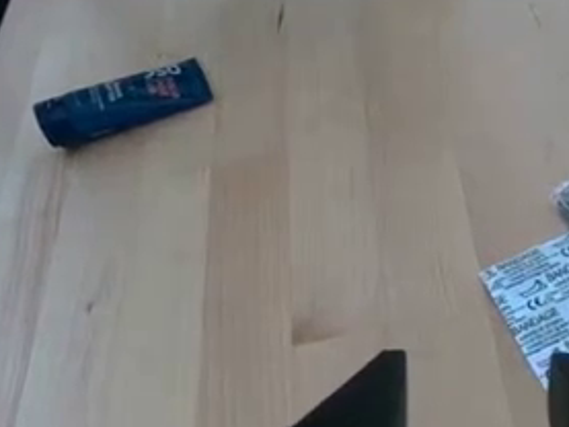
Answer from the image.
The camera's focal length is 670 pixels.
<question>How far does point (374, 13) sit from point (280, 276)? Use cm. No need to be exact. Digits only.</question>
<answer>20</answer>
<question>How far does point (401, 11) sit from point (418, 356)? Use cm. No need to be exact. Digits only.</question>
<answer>25</answer>
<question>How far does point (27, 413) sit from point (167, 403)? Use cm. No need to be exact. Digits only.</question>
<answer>7</answer>
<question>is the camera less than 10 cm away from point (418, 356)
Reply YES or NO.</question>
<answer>NO.</answer>
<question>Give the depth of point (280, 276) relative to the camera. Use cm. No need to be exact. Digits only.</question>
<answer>35</answer>
